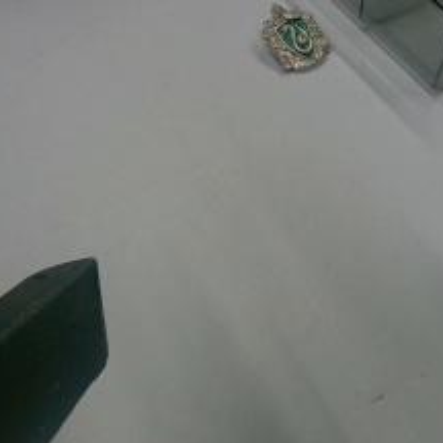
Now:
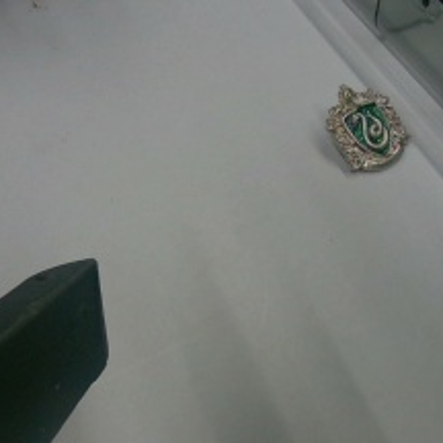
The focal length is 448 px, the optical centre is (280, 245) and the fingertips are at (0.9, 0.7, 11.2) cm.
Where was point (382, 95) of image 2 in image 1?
[307, 12]
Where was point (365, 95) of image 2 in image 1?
[293, 12]
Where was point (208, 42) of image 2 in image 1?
out of view
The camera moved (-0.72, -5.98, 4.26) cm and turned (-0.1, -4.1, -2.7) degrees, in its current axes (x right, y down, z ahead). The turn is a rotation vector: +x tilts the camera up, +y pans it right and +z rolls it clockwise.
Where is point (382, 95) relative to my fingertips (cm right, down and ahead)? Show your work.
In image 1: (307, 12)
Lens distortion: small
Without the rotation = (307, 12) rotated by (0.1, 4.1, 2.7) degrees = (350, 11)
Shift in y = 11 - 95 = -84 px
Pixels from centre = 11 - 245 = -234 px
Depth = (focal length × move down - pixels from centre × move ahead) / shift = (448 × (-5.98) - (-234) × 4.26) / (-84) = (-2679.04 - (-996.84)) / (-84) = -1682.2 / (-84) = 20.0 cm
Right of the camera = (x - centre x) × depth / focal length = (382 - 280) × 20.0 / 448 = 4.6 cm
Down from the camera = (y - centre y) × depth / focal length = (95 - 245) × 20.0 / 448 = -6.7 cm
Offset = (right, down, depth) - fingertips = (4.6, -6.7, 20.0) - (0.9, 0.7, 11.2) = (3.7, -7.4, 8.8) cm
If I closed now, would that point be between the fingertips? no
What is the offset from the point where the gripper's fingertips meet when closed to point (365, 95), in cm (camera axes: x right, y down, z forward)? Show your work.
In image 1: (293, 12)
Lens distortion: small
Without the rotation = (293, 12) rotated by (0.1, 4.1, 2.7) degrees = (336, 11)
Shift in y = 11 - 95 = -84 px
Pixels from centre = 11 - 245 = -234 px
Depth = (focal length × move down - pixels from centre × move ahead) / shift = (448 × (-5.98) - (-234) × 4.26) / (-84) = (-2679.04 - (-996.84)) / (-84) = -1682.2 / (-84) = 20.0 cm
Right of the camera = (x - centre x) × depth / focal length = (365 - 280) × 20.0 / 448 = 3.8 cm
Down from the camera = (y - centre y) × depth / focal length = (95 - 245) × 20.0 / 448 = -6.7 cm
Offset = (right, down, depth) - fingertips = (3.8, -6.7, 20.0) - (0.9, 0.7, 11.2) = (2.9, -7.4, 8.8) cm
If I closed now, would that point be between the fingertips? no
